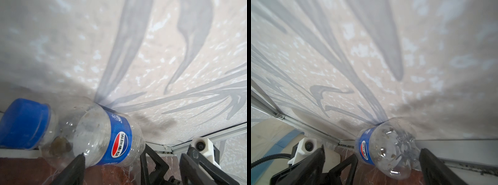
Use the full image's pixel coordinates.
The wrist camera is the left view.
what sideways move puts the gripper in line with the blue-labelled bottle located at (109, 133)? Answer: Left 0.021 m
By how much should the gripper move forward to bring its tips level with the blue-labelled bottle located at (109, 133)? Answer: Roughly 0.029 m
